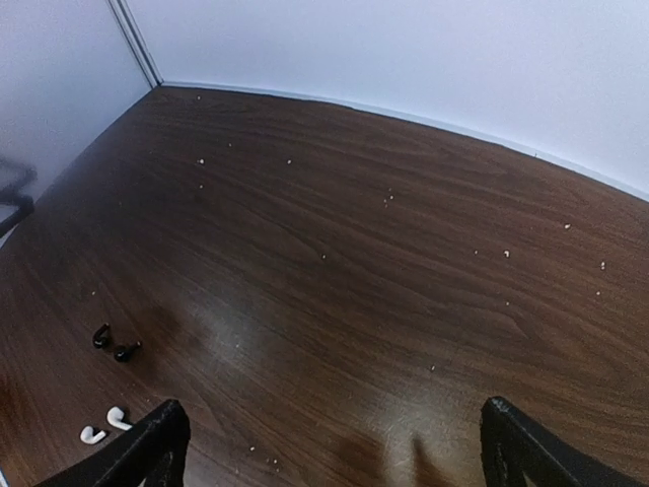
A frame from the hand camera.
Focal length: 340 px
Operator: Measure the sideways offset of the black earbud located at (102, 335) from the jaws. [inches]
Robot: left: 10.1 in
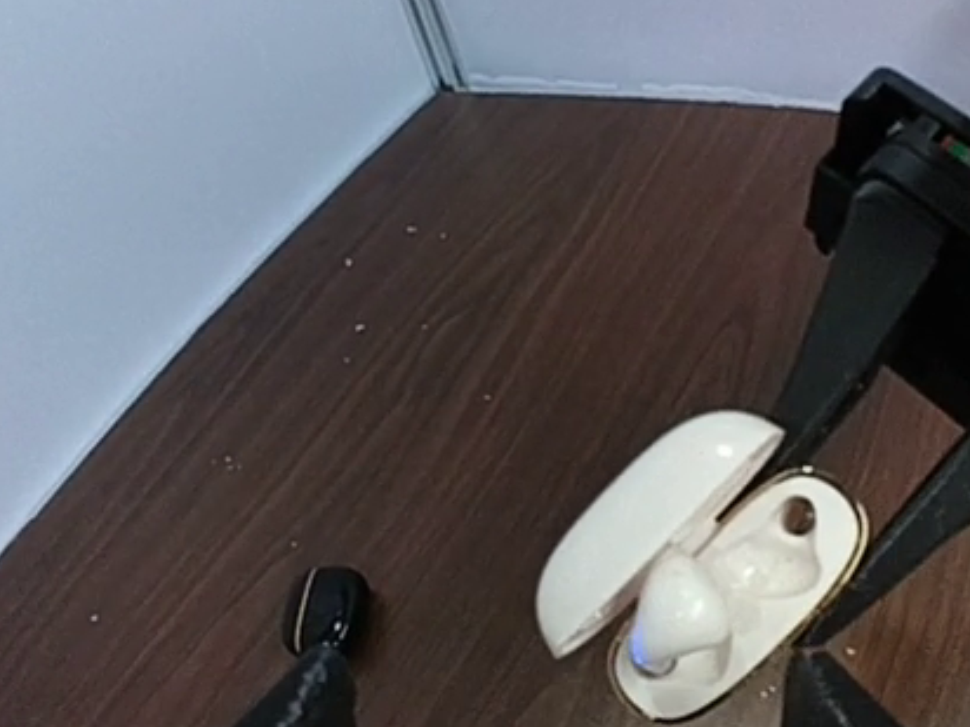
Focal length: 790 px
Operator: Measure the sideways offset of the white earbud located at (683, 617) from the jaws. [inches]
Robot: right: 0.7 in
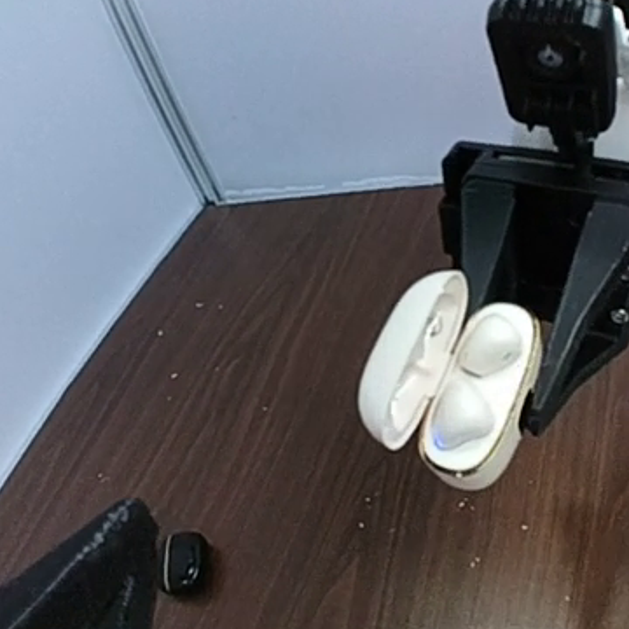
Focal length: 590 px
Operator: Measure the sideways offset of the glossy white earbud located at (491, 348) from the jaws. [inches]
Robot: right: 1.0 in
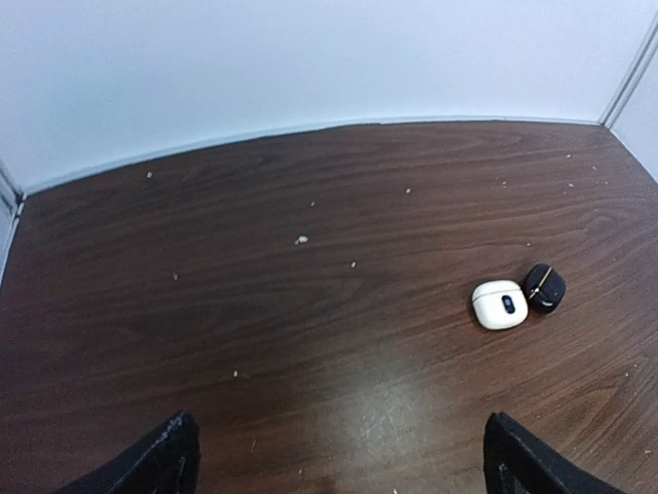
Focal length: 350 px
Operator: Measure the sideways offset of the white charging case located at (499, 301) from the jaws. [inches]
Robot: right: 5.6 in
